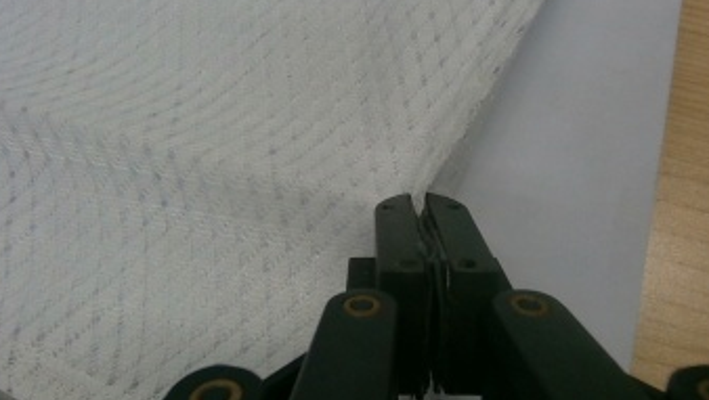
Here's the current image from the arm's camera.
### From this vantage point, how far off is the pale sheet seen at (588,156)? Roughly is fine. Write numbers in words.
five inches

### depth from camera for pixel (259,329)
Roughly is fine. Write numbers in words.
four inches

### Say the depth of pixel (313,107). Roughly is fine. Write numbers in words.
five inches

### camera to pixel (489,3) distance pls
Roughly is fine. Write numbers in words.
six inches

